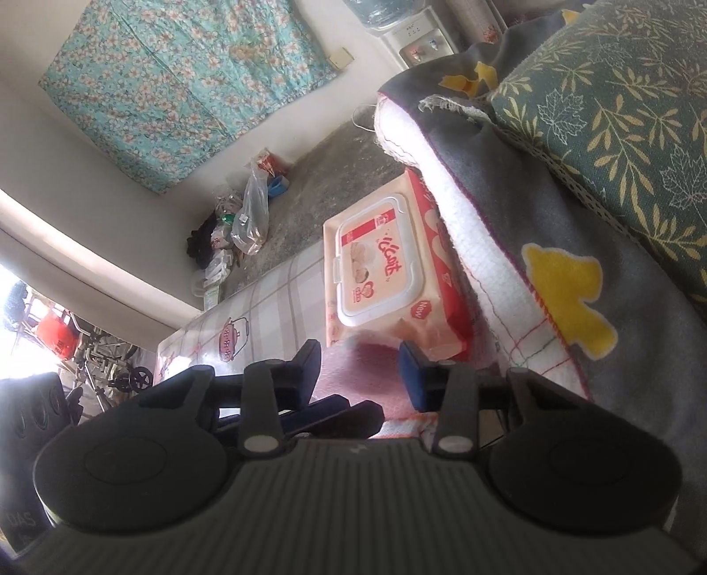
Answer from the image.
how far is it pixel (538,164) to pixel (292,122)
[m] No need to be exact.
About 1.72 m
Locate the pink cloth and estimate the distance from the camera (m).
(367,367), 0.13 m
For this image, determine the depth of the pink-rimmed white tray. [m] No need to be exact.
I can't find the pink-rimmed white tray in this picture.
Give the depth of the wipes pack relative to the camera. [m] No need to be exact.
About 0.23 m
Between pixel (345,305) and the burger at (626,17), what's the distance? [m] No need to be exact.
No burger in view, so I can't say.
